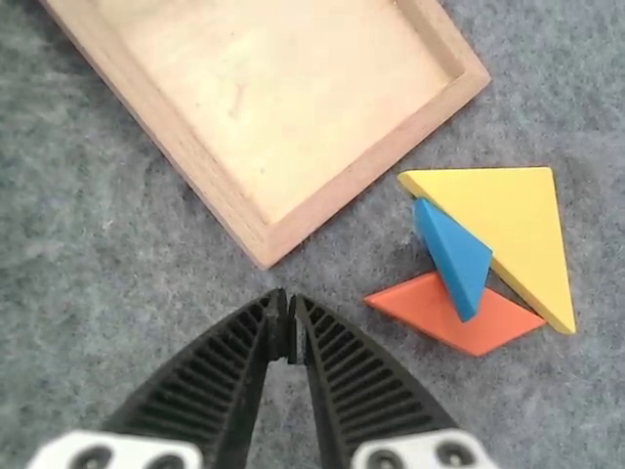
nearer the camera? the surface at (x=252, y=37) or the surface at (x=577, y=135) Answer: the surface at (x=252, y=37)
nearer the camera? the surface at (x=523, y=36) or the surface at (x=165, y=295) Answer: the surface at (x=165, y=295)
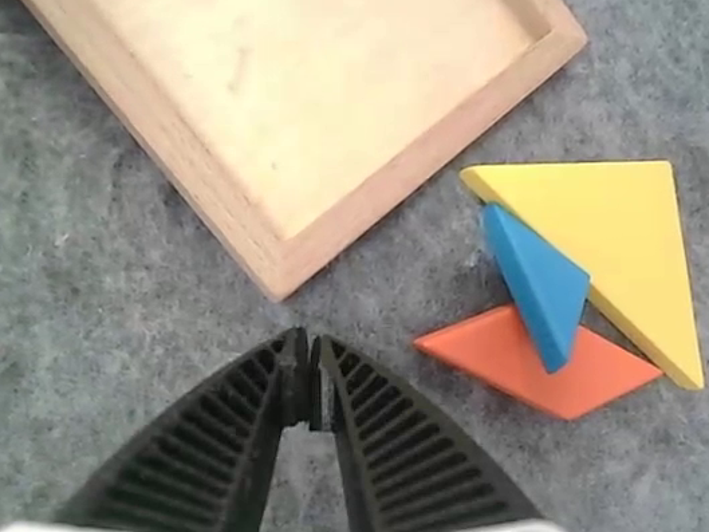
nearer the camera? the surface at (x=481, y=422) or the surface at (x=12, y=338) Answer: the surface at (x=12, y=338)
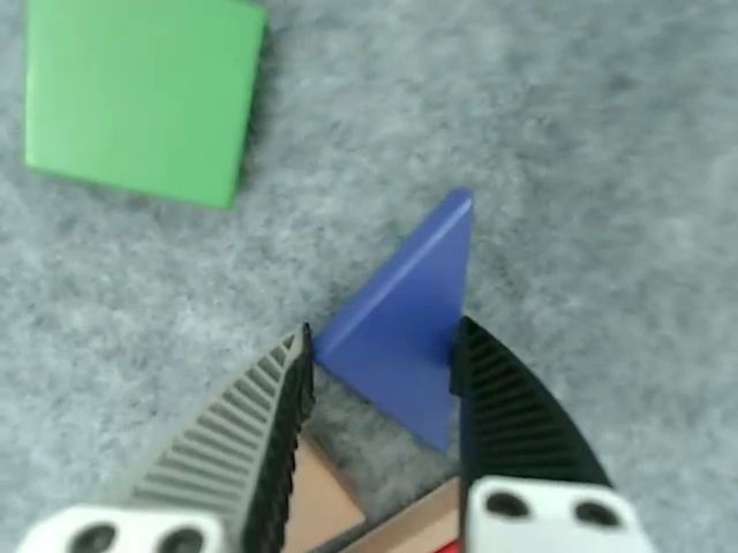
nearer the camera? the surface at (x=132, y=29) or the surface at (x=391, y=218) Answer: the surface at (x=132, y=29)
